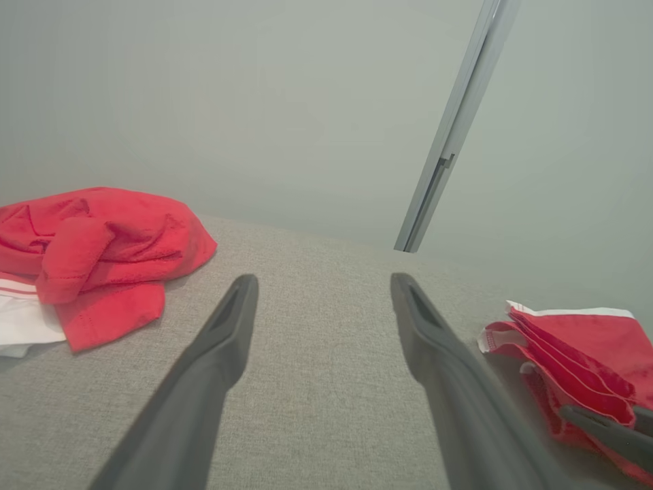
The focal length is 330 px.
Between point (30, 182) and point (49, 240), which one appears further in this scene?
point (30, 182)

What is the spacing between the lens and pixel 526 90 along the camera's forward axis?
717mm

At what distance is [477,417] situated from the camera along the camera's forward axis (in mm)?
59

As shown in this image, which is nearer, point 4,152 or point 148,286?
point 148,286

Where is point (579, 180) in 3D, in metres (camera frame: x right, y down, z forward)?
(0.616, -0.159, 0.801)

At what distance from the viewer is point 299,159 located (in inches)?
28.15

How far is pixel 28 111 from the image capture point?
61.5cm

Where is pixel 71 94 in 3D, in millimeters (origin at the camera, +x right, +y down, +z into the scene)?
(-470, -279, 613)

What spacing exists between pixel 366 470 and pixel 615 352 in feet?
0.816

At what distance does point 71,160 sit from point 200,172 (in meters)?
0.249

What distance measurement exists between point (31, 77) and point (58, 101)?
0.055 m

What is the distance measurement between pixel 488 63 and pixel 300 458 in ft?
2.607

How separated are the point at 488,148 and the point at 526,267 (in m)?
0.353

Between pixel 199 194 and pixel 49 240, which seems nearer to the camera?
pixel 49 240

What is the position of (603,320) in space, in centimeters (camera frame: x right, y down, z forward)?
(26.4, 7.1, 30.5)

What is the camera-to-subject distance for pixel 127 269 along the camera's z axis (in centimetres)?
26.4

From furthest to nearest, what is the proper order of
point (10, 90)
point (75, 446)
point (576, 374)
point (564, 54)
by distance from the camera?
1. point (564, 54)
2. point (10, 90)
3. point (576, 374)
4. point (75, 446)

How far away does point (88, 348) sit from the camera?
222 mm

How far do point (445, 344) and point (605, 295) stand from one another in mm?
713

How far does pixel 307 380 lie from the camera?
243mm

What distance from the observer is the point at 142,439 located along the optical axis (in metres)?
0.054

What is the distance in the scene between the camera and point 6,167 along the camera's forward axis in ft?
2.145

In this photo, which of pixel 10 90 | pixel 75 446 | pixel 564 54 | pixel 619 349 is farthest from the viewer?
pixel 564 54
